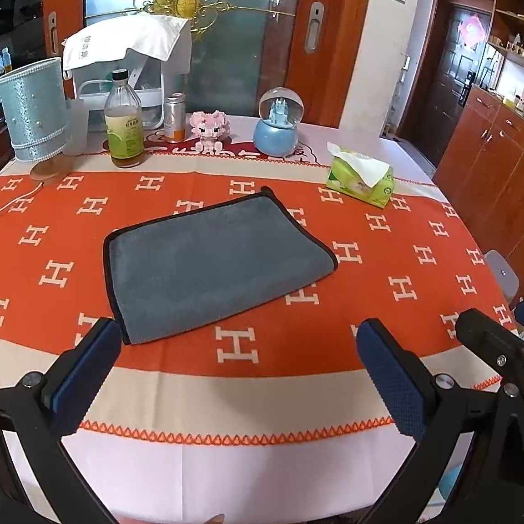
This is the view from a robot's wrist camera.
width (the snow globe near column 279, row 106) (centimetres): 8.1
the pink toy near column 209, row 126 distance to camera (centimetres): 56.5
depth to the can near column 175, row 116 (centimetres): 57.3
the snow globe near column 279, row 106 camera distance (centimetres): 54.5
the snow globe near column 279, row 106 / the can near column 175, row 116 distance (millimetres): 229
